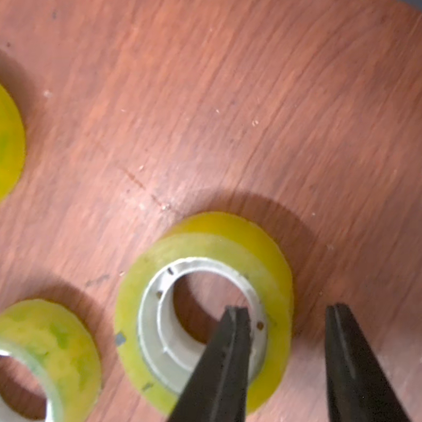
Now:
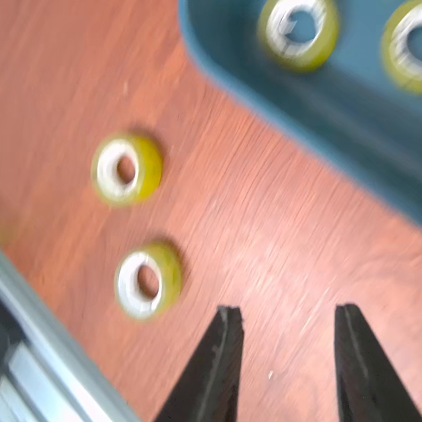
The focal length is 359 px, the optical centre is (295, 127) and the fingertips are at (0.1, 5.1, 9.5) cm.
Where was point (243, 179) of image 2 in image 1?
[231, 149]
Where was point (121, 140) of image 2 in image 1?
out of view
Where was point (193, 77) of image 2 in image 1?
out of view
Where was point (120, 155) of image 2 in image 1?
out of view
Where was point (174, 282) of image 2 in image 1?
[84, 383]
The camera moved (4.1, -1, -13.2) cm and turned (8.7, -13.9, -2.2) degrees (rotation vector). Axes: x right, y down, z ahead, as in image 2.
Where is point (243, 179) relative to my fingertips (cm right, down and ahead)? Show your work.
Same point in image 1: (231, 149)
Lens distortion: small
With the camera's turn undone = (231, 149) rotated by (-8.7, 13.9, 2.2) degrees = (317, 203)
Parallax in x = 317 − 243 = 74 px
Pixels from centre = 317 − 295 = 22 px
Depth = (focal length × move right − pixels from centre × move ahead) / parallax = (359 × 4.1 − 22 × (-13.2)) / 74 = (1471.9 − (-290.4)) / 74 = 1762.3 / 74 = 23.8 cm
Right of the camera ≈ -3.4 cm
Down from the camera ≈ 3.2 cm
Offset = (right, down, depth) − fingertips = (-3.4, 3.2, 23.8) − (0.1, 5.1, 9.5) = (-3.5, -1.9, 14.3) cm
Between the fingers? no
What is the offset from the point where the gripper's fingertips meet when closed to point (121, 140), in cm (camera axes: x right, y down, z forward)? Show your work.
Same point in image 1: out of view, so can't triangulate
Estimated depth ≈ 25.5 cm
Right of the camera = (x − centre x) × depth / focal length = (121 − 295) × 25.5 / 359 = -12.4 cm
Down from the camera = (y − centre y) × depth / focal length = (140 − 127) × 25.5 / 359 = 0.9 cm
Offset = (right, down, depth) − fingertips = (-12.4, 0.9, 25.5) − (0.1, 5.1, 9.5) = (-12.5, -4.2, 16.0) cm
Between the fingers? no
